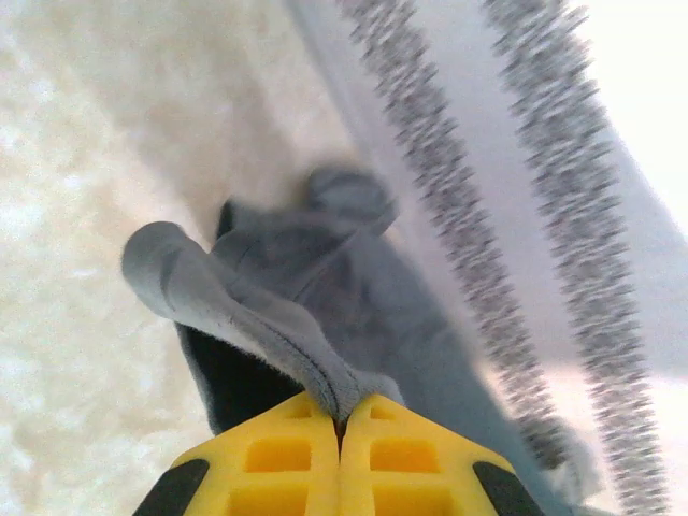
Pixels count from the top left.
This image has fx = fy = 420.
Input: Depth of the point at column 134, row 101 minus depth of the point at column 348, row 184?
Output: About -16.0 cm
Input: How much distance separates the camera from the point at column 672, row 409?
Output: About 55.8 cm
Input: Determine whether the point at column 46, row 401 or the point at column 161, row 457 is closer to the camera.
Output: The point at column 46, row 401
